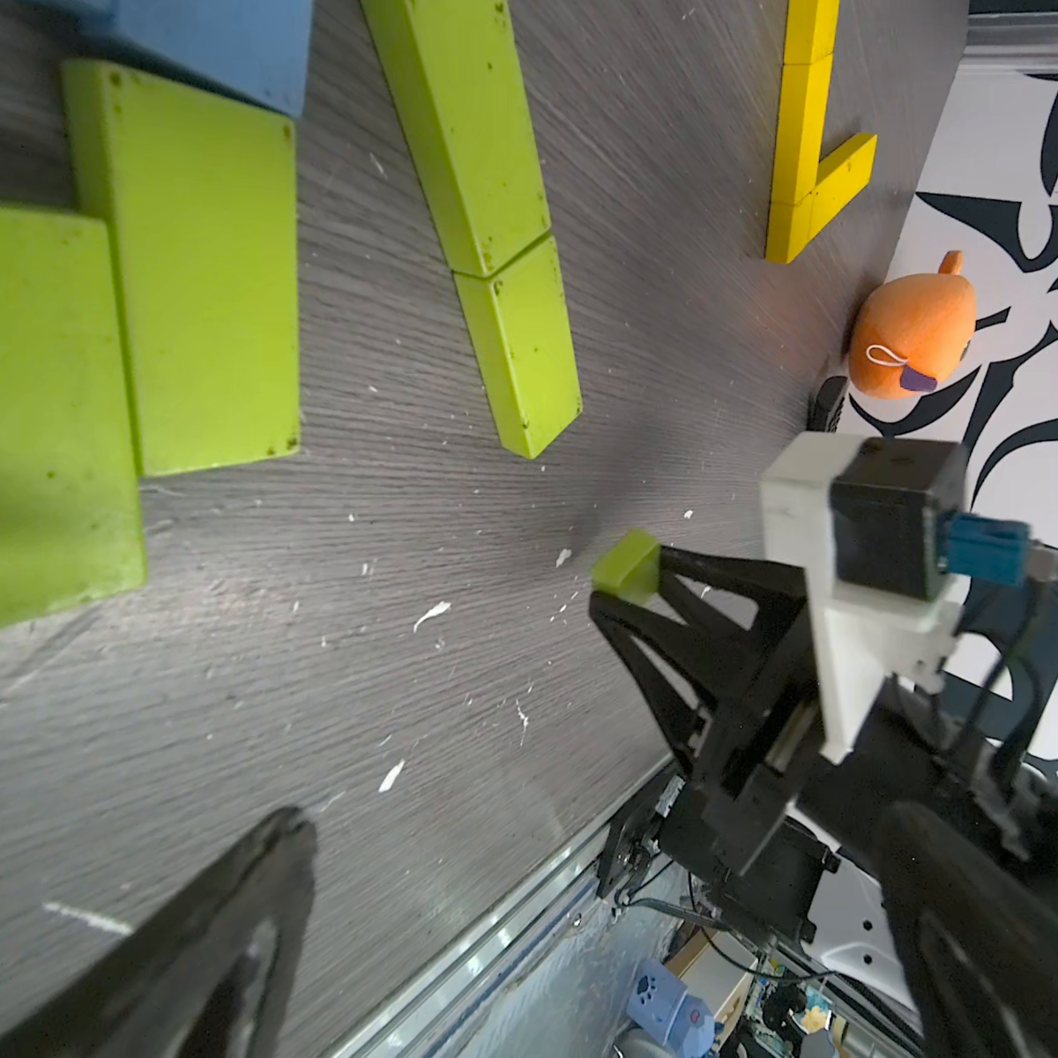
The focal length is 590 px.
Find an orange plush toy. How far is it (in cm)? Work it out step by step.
Pixel: (914, 328)
Endpoints: (889, 282), (939, 384)
Size in pixels = √((939 − 889)² + (384 − 282)²) = 114 px
Actual size ≈ 10.1 cm
Distance = focal length × actual size / size in pixels = 590 × 10.1 / 114 = 52.3 cm
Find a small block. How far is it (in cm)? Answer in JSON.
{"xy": [514, 306], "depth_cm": 16.7}
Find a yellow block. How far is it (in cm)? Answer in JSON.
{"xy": [802, 78], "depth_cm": 28.7}
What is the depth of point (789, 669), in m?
0.196
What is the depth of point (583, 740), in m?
0.354
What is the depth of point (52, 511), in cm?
9.5
